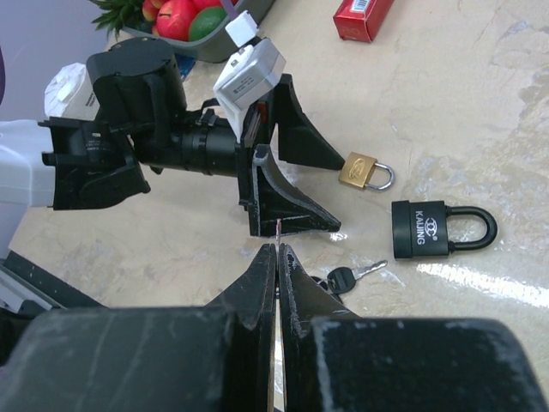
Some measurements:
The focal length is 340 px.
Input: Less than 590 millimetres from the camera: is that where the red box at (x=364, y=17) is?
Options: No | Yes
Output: Yes
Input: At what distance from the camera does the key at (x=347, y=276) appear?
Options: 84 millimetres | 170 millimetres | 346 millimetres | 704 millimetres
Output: 346 millimetres
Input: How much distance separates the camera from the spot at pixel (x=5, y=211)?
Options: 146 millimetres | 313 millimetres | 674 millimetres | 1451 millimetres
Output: 674 millimetres
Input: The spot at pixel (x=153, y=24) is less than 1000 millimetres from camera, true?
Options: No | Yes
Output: Yes
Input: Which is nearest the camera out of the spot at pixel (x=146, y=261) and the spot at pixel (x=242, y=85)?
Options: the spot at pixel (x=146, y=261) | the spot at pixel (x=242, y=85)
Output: the spot at pixel (x=242, y=85)
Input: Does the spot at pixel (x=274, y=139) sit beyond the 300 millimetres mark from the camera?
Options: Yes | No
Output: Yes
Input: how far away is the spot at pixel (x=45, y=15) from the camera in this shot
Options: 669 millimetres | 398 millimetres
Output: 669 millimetres
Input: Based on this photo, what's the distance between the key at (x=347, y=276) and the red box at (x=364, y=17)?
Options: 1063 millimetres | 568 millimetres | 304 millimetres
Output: 304 millimetres
